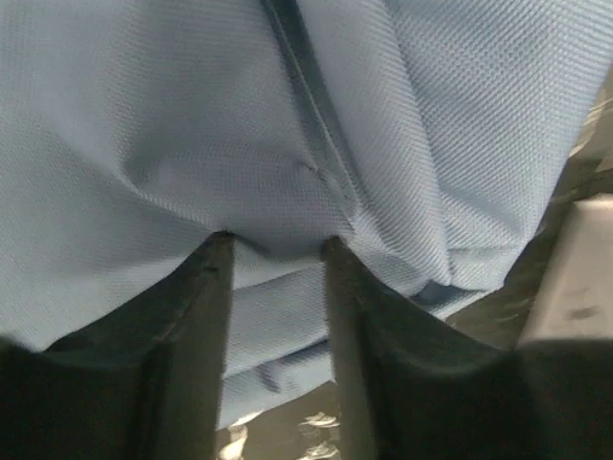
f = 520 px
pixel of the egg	No egg in view.
